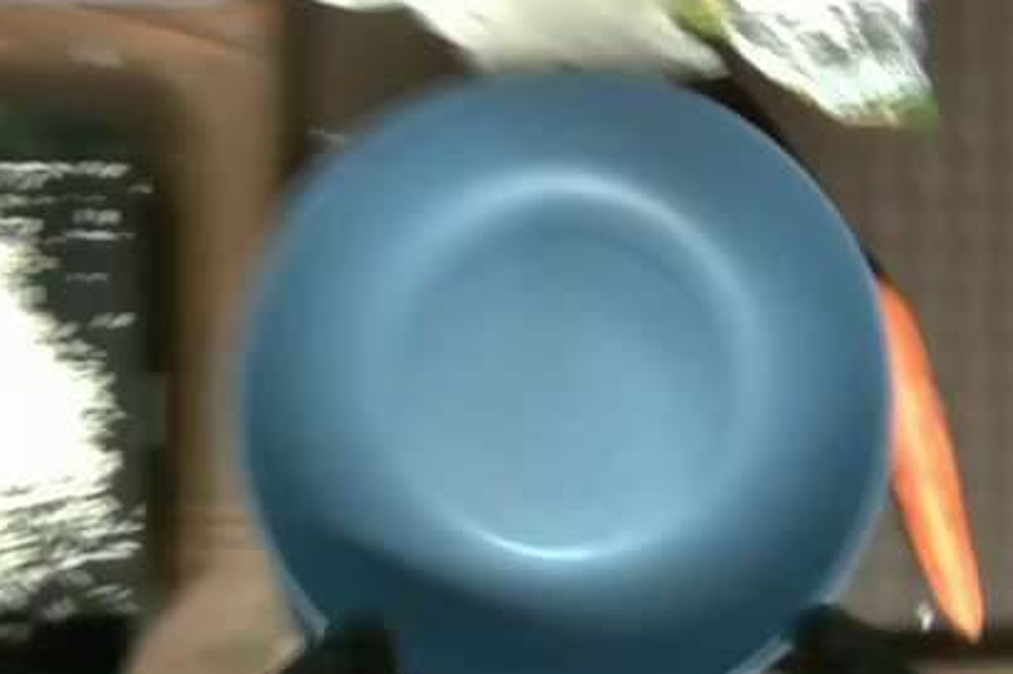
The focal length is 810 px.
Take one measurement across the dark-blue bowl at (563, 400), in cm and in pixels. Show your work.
Real span ≈ 20.4 cm
Edge pixels: (239, 398), (890, 398)
Apparent span = 890 - 239 = 651 px
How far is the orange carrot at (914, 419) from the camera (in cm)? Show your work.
Real span ≈ 12.8 cm
Edge pixels: (887, 282), (955, 625)
Apparent span = √((955 - 887)² + (625 - 282)²) = 350 px
Distance from the camera = focal length × real span / apparent span = 810 × 12.8 / 350 = 29.6 cm
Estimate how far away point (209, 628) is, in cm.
28.3
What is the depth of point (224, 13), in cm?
28.2
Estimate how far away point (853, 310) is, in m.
0.266
